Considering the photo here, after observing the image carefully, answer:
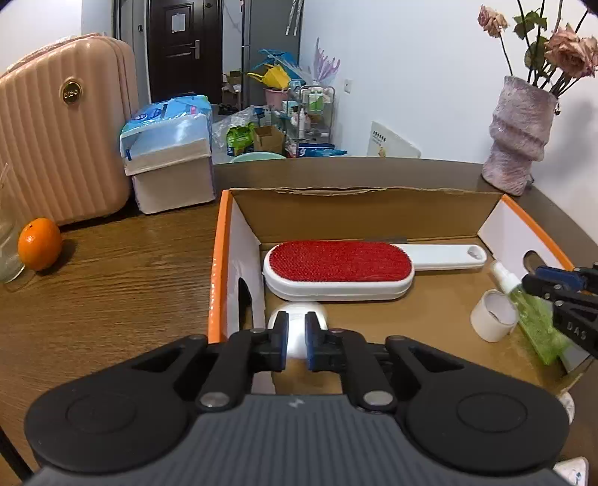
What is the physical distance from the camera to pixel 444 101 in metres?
0.830

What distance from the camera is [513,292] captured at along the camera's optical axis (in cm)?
21.3

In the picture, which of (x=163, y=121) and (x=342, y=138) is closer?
(x=163, y=121)

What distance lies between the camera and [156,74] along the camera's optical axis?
327.4cm

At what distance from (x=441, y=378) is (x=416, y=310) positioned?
0.580 ft

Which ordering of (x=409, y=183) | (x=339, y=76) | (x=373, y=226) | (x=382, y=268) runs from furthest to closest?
(x=339, y=76) > (x=409, y=183) > (x=373, y=226) > (x=382, y=268)

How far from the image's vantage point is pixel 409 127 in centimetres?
106.7

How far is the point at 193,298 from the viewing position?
0.227 metres

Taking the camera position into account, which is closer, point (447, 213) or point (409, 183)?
point (447, 213)

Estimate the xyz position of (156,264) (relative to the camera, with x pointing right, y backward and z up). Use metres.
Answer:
(-0.141, -0.253, -0.016)

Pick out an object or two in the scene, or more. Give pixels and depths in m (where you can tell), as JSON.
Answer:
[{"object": "spray bottle", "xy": [531, 310], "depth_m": 0.192}, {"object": "lint brush", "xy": [337, 265], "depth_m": 0.225}, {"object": "pink suitcase", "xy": [64, 127]}, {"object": "open cardboard box", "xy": [220, 261], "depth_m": 0.160}, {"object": "white round container", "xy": [299, 312]}, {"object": "white tape roll", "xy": [493, 316], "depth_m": 0.190}]

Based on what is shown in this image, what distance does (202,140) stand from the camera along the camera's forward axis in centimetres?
27.1

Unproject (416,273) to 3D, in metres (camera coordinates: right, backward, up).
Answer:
(0.119, -0.260, -0.024)

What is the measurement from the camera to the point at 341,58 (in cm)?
151.8

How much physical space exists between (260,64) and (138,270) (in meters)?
2.542

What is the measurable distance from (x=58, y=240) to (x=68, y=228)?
0.068 meters

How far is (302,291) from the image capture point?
21.4cm

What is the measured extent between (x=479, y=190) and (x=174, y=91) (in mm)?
4518
